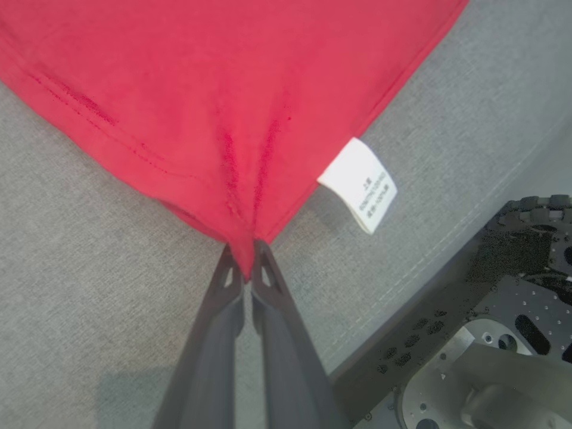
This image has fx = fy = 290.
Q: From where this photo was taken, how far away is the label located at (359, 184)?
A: 0.128m
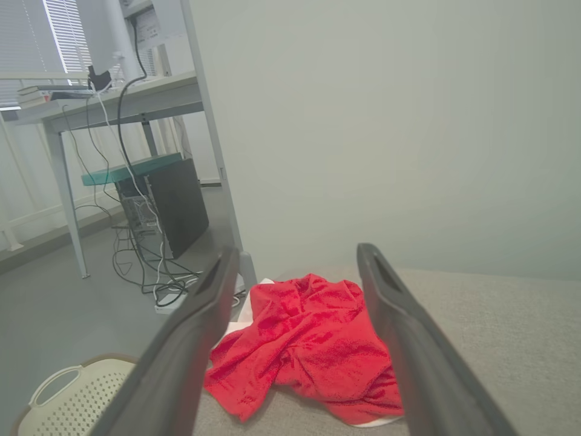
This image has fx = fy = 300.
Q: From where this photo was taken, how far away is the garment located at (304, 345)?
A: 0.260m
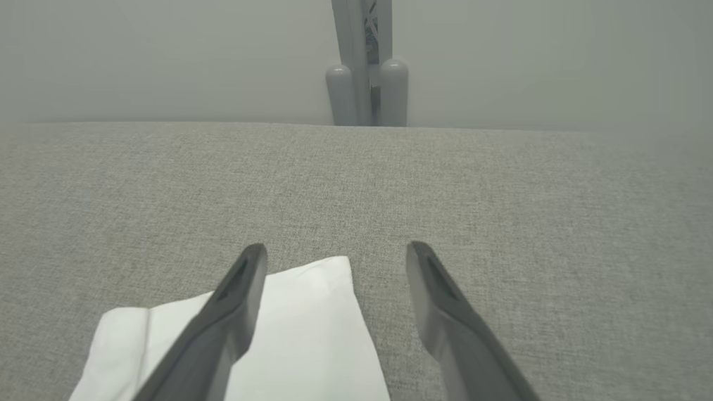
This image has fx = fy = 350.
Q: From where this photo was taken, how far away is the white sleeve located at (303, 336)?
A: 0.142m
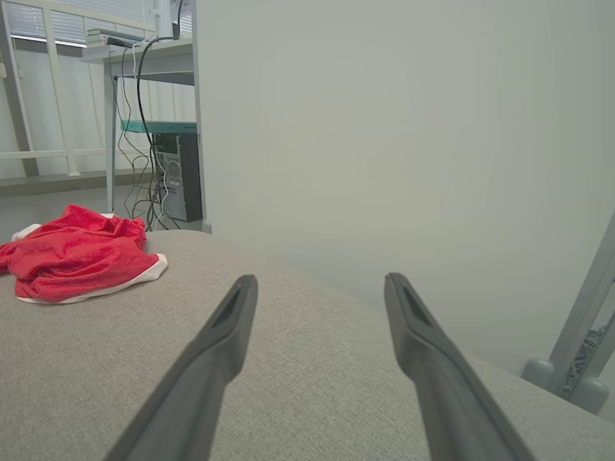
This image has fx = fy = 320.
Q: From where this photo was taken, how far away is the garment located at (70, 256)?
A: 0.324m
